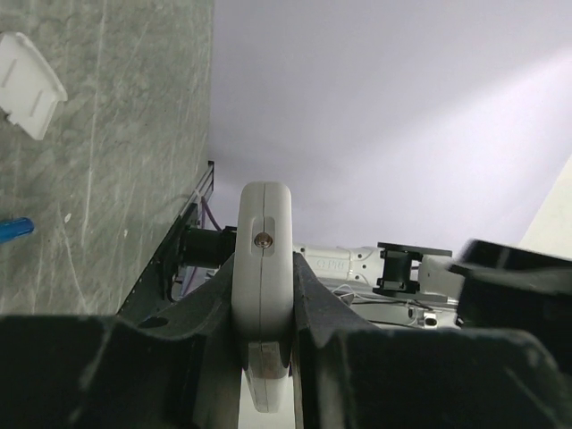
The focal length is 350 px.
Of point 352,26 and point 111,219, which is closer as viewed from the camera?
point 111,219

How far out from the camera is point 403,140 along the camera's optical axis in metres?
0.798

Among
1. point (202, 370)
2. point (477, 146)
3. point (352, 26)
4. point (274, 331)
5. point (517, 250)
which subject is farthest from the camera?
point (477, 146)

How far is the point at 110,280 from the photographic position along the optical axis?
0.326m

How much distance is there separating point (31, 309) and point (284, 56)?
633mm

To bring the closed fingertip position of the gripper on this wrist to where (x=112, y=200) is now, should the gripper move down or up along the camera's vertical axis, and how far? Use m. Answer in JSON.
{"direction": "up", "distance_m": 0.032}

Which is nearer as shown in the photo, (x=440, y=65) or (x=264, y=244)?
(x=264, y=244)

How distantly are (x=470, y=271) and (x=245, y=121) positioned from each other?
63.3 cm

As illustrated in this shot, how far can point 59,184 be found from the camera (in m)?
0.229

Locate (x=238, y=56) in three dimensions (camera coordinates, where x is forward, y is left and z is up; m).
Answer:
(0.694, 0.093, 0.319)

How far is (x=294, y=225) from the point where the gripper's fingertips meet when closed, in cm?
74.8

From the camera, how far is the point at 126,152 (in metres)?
0.328

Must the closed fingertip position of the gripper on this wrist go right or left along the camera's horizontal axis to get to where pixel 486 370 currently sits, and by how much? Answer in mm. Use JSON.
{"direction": "right", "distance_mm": 25}

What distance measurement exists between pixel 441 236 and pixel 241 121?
60.3 centimetres

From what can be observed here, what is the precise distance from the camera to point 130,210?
355 millimetres

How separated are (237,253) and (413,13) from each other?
0.748 m

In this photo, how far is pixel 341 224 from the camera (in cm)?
90.3

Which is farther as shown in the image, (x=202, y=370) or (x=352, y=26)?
(x=352, y=26)

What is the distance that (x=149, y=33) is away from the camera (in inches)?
13.70

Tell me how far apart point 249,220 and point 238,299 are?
0.99 inches

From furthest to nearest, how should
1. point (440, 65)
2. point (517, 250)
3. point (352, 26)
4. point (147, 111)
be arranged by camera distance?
point (440, 65) > point (352, 26) > point (147, 111) > point (517, 250)

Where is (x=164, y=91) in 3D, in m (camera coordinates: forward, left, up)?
(0.415, 0.143, 0.149)

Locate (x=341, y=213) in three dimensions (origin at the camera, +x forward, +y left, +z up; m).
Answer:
(0.886, -0.144, 0.009)

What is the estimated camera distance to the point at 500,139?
81.1cm

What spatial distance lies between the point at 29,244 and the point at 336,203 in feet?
2.372

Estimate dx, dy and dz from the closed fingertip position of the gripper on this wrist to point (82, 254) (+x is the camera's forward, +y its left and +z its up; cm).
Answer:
(12.0, 15.1, -1.1)

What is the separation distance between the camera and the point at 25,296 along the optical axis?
20.8cm
